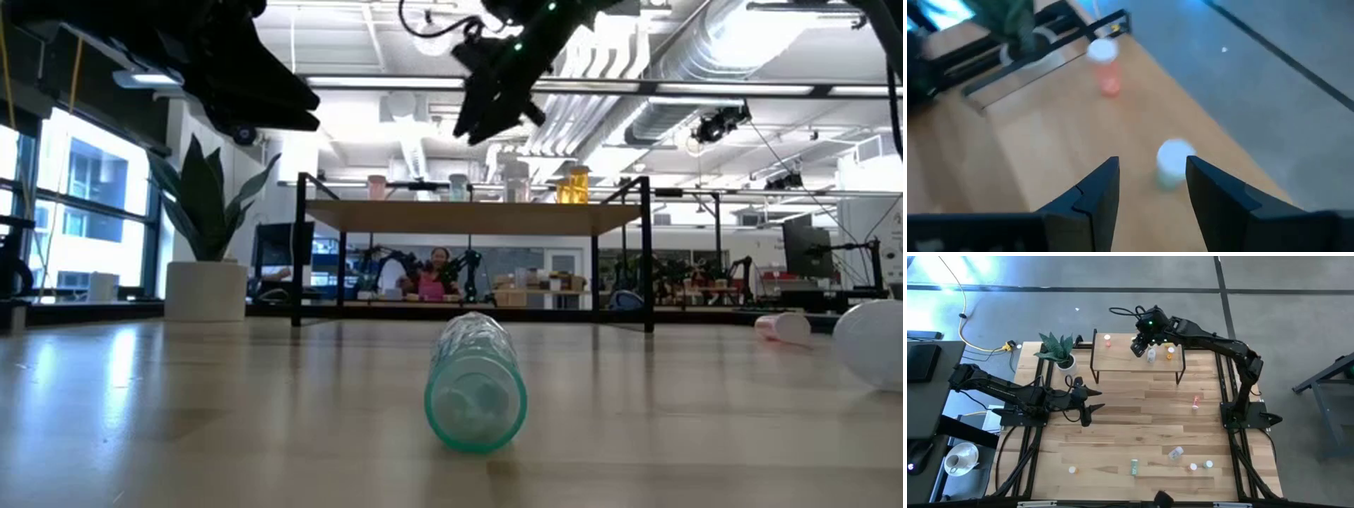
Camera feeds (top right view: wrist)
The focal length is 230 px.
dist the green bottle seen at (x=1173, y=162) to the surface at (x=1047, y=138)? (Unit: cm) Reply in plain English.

A straight line from the green bottle seen at (x=1173, y=162) to the surface at (x=1047, y=138) would be 14.0 cm long.

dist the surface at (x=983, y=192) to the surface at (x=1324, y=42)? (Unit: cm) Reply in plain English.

A straight line from the surface at (x=983, y=192) to the surface at (x=1324, y=42) would be 211.4 cm long.

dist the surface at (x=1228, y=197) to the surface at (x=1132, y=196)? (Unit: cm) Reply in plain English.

A straight line from the surface at (x=1228, y=197) to the surface at (x=1132, y=196) would be 14.5 cm long.

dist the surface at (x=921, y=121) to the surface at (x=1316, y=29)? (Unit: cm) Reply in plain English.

A straight line from the surface at (x=921, y=121) to the surface at (x=1316, y=29) would be 221.9 cm long.

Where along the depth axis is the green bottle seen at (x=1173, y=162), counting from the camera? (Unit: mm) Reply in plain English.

From the lens, the green bottle seen at (x=1173, y=162) is about 151 mm away.

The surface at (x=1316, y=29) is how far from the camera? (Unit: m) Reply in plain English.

Along the camera's viewing axis, the surface at (x=1316, y=29) is 1.628 m out.

